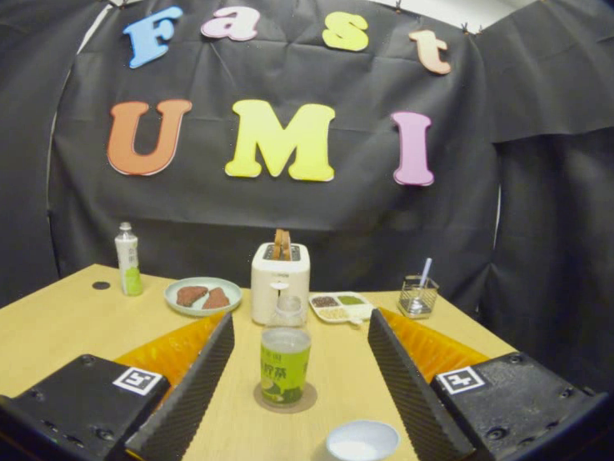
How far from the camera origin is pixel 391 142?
818mm

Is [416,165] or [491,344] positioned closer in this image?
[491,344]

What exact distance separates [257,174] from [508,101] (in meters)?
1.05

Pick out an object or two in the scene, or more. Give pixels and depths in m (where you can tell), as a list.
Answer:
- table (31, 336)
- coaster (300, 406): 0.305 m
- plate (204, 295): 0.641 m
- cup (361, 447)
- bottle (285, 354): 0.275 m
- toaster (281, 283): 0.517 m

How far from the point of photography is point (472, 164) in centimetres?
86.8

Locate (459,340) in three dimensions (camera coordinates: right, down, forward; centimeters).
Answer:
(33.0, 28.1, 46.5)

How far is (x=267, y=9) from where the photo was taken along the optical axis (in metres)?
0.71

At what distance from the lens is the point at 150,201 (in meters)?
0.74

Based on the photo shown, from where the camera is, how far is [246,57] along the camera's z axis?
0.73 meters

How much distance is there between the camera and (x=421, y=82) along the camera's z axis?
81.4 centimetres

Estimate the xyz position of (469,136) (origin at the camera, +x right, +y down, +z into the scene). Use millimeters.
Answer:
(651, -409, 857)

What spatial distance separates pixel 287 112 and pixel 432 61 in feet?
2.28

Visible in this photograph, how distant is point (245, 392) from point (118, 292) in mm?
479

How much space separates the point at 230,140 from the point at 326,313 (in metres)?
0.63

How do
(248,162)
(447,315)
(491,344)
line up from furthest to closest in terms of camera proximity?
(248,162), (447,315), (491,344)

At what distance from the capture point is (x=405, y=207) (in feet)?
2.80

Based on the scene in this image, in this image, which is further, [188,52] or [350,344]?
[188,52]

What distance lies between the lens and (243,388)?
33.5cm
